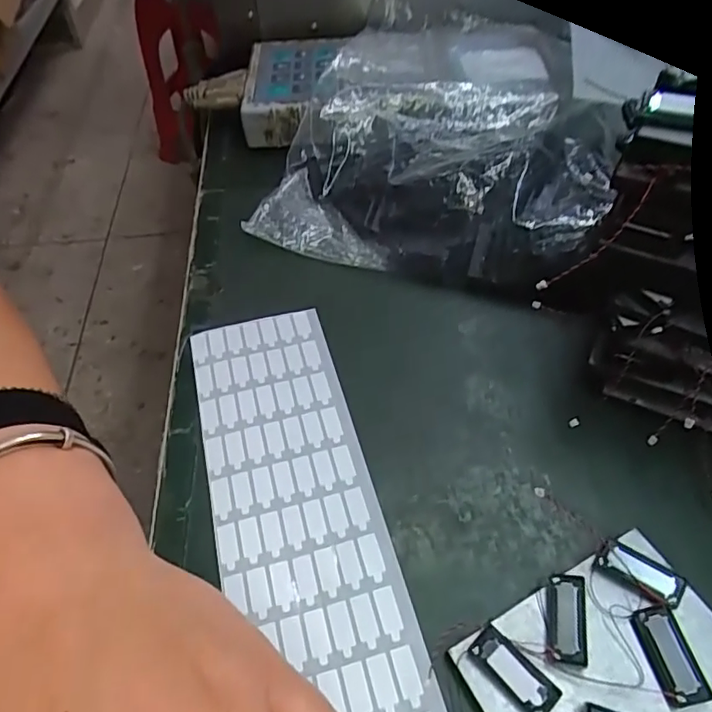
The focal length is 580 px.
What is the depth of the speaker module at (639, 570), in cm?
18.9
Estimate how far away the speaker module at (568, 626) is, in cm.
18.2
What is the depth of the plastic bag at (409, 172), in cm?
33.5
